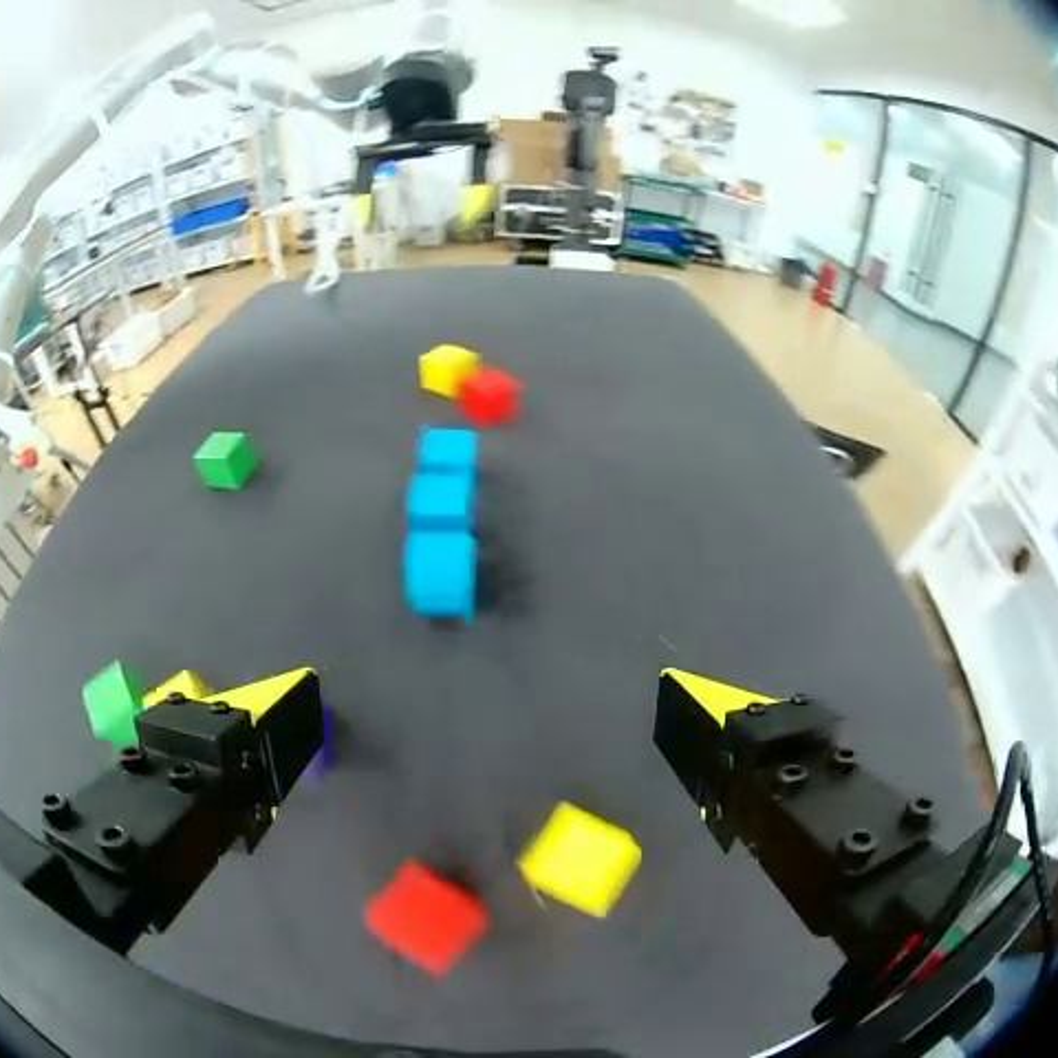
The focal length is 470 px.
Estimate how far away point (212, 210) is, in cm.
312.4
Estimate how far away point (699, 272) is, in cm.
337.8
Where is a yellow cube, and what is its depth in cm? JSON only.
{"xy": [583, 860], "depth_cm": 12.6}
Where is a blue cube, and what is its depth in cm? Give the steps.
Location: (439, 560)
Endpoints: (438, 617), (441, 531)
Apparent span = √((441 - 438)² + (617 - 531)²) = 86 px
Real span ≈ 4.3 cm
Distance from the camera = focal length · real span / apparent span = 470 · 4.3 / 86 = 23.5 cm
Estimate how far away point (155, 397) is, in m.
0.388
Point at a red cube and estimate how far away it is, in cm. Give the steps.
Location: (488, 395)
Endpoints: (459, 396), (519, 396)
Apparent span = 519 - 459 = 60 px
Real span ≈ 4.5 cm
Distance from the camera = focal length · real span / apparent span = 470 · 4.5 / 60 = 35.2 cm
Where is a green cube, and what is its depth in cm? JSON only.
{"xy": [230, 461], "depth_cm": 28.1}
